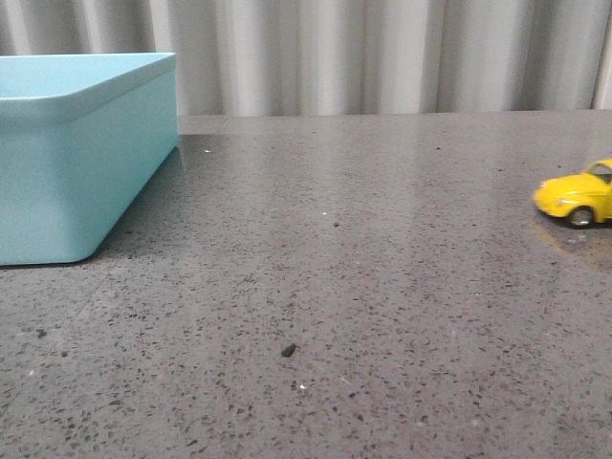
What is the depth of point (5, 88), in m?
0.53
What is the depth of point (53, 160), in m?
0.26
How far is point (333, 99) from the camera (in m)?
0.71
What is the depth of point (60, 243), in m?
0.28
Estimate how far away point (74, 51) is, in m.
0.77
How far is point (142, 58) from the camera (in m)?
0.53
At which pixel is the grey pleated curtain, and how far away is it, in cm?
(234, 56), 71.7 cm
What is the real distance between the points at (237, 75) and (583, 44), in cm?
50.9
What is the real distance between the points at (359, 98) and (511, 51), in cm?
24.1
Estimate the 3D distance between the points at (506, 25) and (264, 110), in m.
0.37
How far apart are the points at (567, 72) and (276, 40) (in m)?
0.44
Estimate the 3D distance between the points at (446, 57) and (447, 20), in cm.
5.6
